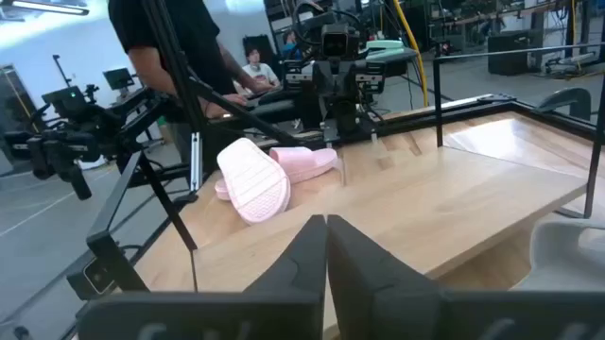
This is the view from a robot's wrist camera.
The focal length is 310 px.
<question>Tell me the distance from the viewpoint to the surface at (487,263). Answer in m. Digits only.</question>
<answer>0.308</answer>
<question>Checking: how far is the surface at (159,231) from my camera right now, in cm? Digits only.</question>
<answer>56.4</answer>
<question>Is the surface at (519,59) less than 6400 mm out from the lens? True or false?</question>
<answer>true</answer>
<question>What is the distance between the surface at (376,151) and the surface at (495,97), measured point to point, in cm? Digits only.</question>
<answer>35.6</answer>
